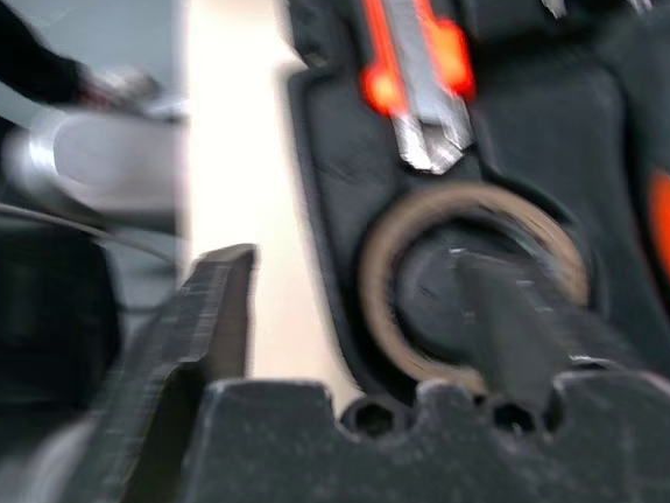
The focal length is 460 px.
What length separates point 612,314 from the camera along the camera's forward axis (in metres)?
0.11

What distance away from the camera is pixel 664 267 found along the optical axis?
110 mm

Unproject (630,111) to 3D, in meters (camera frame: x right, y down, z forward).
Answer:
(0.078, -0.037, 0.121)

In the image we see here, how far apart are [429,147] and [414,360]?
5.9cm

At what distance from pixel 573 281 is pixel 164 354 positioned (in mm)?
91

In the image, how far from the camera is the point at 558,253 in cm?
11.1

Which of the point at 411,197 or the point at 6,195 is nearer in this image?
the point at 411,197

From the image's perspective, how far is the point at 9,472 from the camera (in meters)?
0.26

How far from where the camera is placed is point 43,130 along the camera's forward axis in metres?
0.33

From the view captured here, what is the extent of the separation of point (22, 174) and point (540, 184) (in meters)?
0.36

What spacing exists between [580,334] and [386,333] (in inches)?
2.05

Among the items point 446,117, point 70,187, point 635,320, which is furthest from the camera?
point 70,187

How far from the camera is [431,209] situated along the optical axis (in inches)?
4.81

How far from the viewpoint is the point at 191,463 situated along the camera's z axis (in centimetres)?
5.0

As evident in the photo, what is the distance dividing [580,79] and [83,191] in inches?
12.51

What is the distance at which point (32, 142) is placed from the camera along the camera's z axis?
0.33 meters

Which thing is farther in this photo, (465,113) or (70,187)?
(70,187)

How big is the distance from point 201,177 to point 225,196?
15mm

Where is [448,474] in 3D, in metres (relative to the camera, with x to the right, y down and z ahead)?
(0.012, 0.023, 0.048)

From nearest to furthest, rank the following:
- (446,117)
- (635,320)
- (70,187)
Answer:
(635,320)
(446,117)
(70,187)

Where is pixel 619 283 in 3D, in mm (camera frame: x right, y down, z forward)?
(68, 7, 110)

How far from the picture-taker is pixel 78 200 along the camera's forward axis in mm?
323
